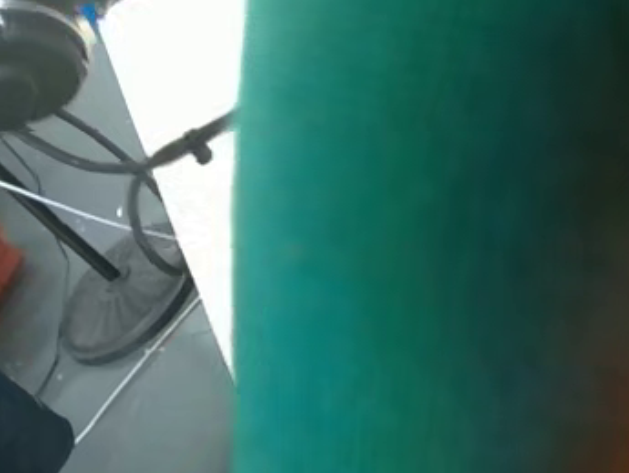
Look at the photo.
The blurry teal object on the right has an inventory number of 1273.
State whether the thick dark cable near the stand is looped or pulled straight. Looped
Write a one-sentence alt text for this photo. A blurry teal surface fills the right side of the view, with a dark pole stand and cables over a grey floor on the left.
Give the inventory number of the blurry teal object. The inventory number of the blurry teal object is 1273.
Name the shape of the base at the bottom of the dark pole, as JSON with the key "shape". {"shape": "round"}
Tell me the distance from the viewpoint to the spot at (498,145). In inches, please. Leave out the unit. 2.1
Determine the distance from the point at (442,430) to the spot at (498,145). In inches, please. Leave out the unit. 0.9
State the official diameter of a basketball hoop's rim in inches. 18 inches
